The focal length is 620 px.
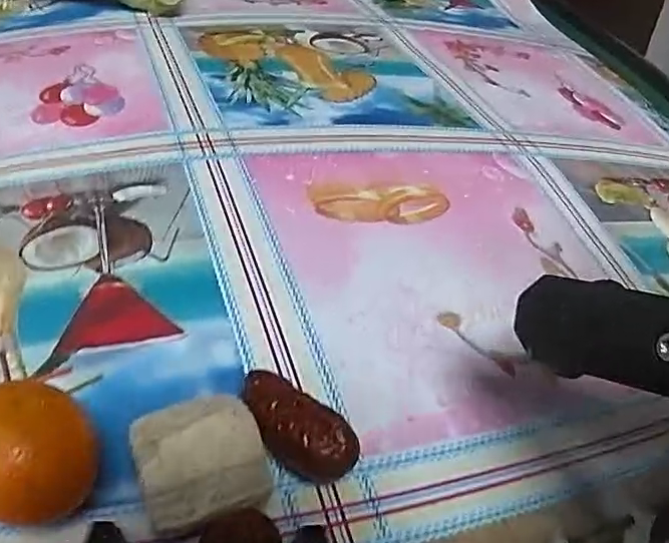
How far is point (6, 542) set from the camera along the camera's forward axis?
107mm

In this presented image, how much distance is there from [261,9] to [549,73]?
18.5cm

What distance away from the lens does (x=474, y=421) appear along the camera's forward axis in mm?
157

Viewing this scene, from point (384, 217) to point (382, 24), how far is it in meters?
0.210

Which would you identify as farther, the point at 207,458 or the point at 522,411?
the point at 522,411

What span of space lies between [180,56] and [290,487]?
229 mm

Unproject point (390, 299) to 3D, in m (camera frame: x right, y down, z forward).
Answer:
(0.017, 0.008, 0.184)

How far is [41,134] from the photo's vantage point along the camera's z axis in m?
0.220

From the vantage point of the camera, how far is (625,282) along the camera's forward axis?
0.221 m

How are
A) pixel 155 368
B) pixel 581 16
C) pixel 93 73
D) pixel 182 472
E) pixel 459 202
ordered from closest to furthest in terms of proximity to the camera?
pixel 182 472 → pixel 155 368 → pixel 459 202 → pixel 93 73 → pixel 581 16

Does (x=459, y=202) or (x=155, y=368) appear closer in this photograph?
(x=155, y=368)

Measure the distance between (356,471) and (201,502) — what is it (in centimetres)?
4.3

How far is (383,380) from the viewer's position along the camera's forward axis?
161 mm

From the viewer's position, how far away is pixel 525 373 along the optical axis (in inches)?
6.87

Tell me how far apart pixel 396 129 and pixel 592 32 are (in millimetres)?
328

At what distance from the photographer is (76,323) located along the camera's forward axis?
0.155 meters

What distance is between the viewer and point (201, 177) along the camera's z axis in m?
0.211

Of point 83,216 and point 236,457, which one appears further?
point 83,216

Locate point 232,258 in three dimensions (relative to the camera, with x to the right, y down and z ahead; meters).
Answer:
(-0.030, -0.004, 0.183)

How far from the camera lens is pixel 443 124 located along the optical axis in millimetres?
277

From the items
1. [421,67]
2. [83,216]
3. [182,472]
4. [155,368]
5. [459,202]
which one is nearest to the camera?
[182,472]

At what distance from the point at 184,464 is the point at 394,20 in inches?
13.76

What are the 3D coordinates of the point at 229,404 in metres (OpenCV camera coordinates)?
(-0.021, 0.027, 0.120)
